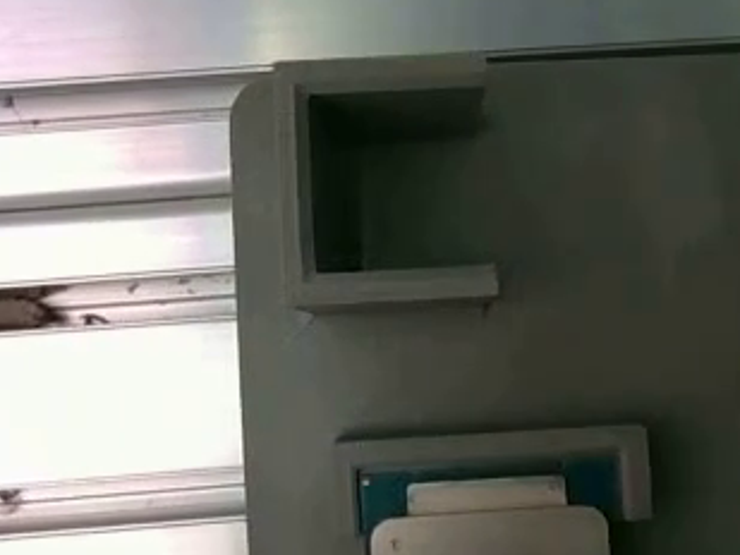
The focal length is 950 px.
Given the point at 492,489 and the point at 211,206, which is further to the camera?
the point at 211,206

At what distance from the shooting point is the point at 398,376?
18.3 cm

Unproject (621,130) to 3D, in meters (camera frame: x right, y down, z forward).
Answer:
(0.050, -0.029, 0.183)

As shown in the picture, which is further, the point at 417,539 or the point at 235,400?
the point at 235,400

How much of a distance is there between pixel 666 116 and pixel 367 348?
75 millimetres

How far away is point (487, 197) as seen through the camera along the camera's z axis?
0.184 m

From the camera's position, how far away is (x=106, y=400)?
0.633ft

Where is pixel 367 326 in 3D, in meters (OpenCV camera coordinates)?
(0.000, 0.010, 0.184)

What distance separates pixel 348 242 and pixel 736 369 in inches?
3.13

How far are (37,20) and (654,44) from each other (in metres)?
0.125

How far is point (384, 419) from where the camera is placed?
7.19 inches

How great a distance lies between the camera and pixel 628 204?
0.182 meters

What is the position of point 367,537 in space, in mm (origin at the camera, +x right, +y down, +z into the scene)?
(0, 46, 170)

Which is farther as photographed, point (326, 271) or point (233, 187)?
point (233, 187)

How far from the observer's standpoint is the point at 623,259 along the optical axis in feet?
0.596

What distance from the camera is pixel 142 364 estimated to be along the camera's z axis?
19.3 cm

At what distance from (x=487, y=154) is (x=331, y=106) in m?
0.041

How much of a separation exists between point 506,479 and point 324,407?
38 mm

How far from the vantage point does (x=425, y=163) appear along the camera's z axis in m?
0.186

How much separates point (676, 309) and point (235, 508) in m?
0.095

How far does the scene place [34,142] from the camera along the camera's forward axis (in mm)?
197
